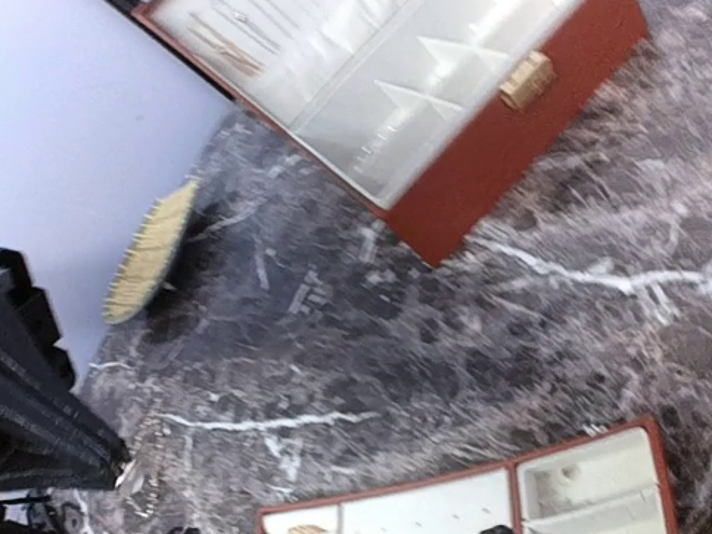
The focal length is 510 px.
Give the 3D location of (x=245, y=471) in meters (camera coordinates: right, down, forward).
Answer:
(-0.076, 0.140, 0.322)

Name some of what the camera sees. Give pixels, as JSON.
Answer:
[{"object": "tray", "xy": [469, 525]}]

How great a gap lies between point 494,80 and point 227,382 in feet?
0.97

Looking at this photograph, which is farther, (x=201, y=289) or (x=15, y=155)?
(x=15, y=155)

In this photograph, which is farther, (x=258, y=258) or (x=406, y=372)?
(x=258, y=258)

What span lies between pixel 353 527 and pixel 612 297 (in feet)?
0.54

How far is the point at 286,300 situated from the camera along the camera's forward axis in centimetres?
39.6

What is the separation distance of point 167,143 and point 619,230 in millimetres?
743

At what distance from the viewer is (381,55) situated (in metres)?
0.40

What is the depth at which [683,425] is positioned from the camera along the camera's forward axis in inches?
6.61

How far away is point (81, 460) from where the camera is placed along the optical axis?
0.12 metres

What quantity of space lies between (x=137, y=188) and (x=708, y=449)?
2.618 feet

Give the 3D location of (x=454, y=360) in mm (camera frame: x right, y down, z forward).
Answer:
(53, 50, 263)

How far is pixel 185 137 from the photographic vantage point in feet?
2.68

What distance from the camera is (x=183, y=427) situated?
40.1 cm

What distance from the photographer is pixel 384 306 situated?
321 mm

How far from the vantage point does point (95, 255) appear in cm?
70.1

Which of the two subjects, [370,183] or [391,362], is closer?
[391,362]
